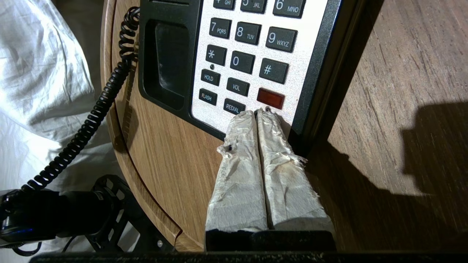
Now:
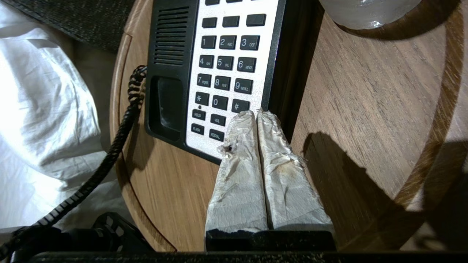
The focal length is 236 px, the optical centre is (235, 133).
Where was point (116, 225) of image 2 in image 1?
[117, 188]
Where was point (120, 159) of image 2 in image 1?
[115, 122]
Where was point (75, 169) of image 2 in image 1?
[68, 130]
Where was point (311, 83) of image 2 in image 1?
[386, 27]
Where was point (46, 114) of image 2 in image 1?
[29, 66]
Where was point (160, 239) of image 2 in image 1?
[162, 217]
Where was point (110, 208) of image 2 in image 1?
[111, 170]
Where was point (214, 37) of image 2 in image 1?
out of view
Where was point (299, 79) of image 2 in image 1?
[365, 21]
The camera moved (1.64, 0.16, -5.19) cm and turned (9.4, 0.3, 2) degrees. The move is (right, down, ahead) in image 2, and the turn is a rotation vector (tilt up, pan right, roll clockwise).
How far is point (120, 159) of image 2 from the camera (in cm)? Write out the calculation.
In image 1: (115, 122)
Lens distortion: small
With the camera's turn undone = (115, 122) rotated by (-9.4, -0.3, -2) degrees = (113, 165)
Shift in x = 113 - 120 = -7 px, too small to triangulate
Estimated depth ≈ 34.1 cm
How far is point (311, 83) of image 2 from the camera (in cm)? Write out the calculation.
In image 1: (386, 27)
Lens distortion: small
With the camera's turn undone = (386, 27) rotated by (-9.4, -0.3, -2) degrees = (373, 66)
Shift in x = 373 - 311 = 62 px
Pixels from centre = 373 - 235 = 138 px
Depth = (focal length * move right - pixels from centre * move ahead) / shift = (236 * 1.64 - 138 * (-5.19)) / 62 = (387.04 - (-716.22)) / 62 = 1103.26 / 62 = 17.8 cm
